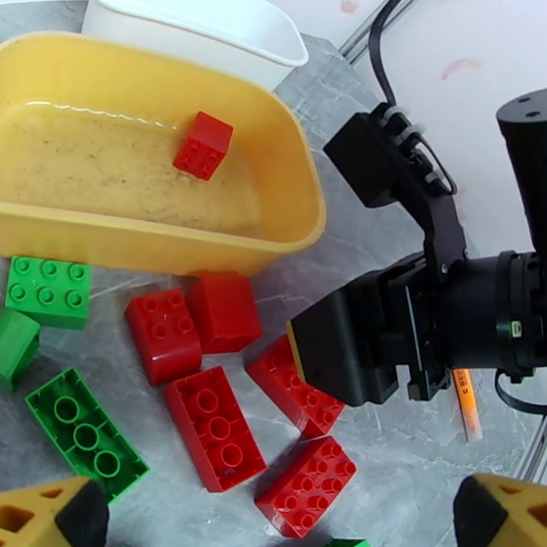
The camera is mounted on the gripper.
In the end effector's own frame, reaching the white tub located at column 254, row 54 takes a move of 2.7 centimeters to the left, 13.8 centimeters up and 34.1 centimeters forward.
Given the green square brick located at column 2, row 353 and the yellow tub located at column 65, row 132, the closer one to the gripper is the green square brick.
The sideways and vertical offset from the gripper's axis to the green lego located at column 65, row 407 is 10.8 centimeters to the left and 4.1 centimeters down.
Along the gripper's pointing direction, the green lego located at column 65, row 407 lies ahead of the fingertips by 7.4 centimeters.
